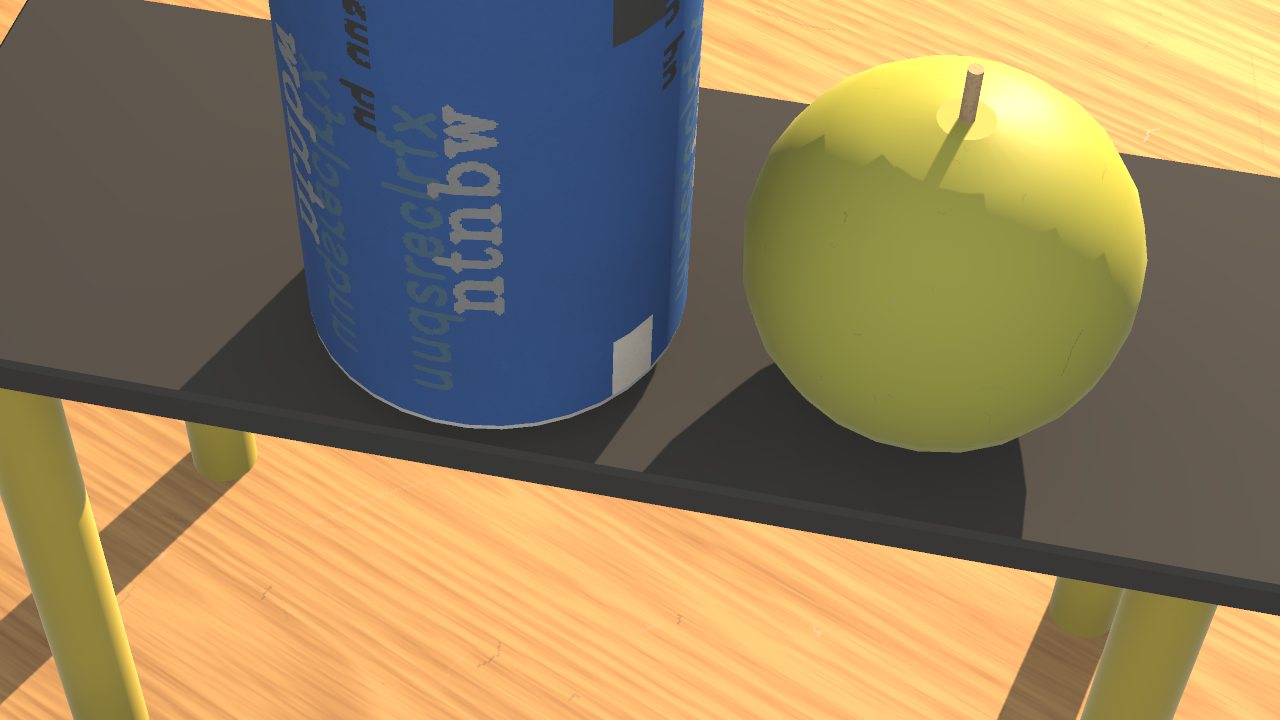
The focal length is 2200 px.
the point at (371, 534) z-depth - 21 inches.
the point at (661, 361) z-depth - 15 inches.
the point at (356, 184) z-depth - 13 inches.
the point at (1228, 620) z-depth - 20 inches.
the point at (150, 422) z-depth - 21 inches.
the point at (147, 285) z-depth - 15 inches.
the point at (32, 306) camera range - 15 inches.
